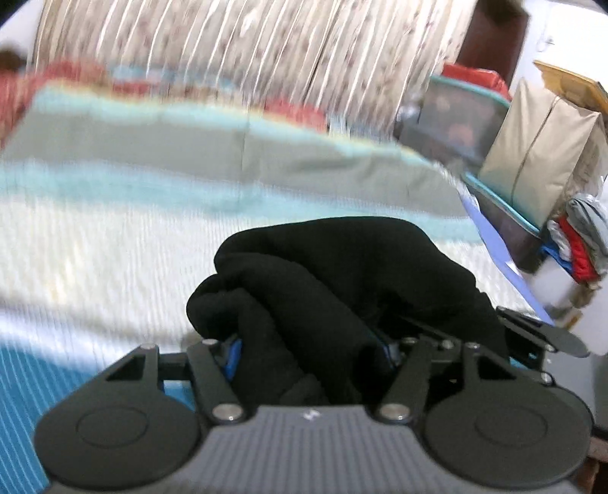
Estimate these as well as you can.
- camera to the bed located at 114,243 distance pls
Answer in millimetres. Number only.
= 356
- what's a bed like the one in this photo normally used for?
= it's used for sleeping or resting on.
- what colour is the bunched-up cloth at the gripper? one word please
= black
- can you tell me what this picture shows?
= a gripper with a bunched-up black cloth in front of a bed with a striped cover, with storage bins and a beige bag off to the right.
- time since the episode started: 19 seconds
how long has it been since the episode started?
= 19 seconds
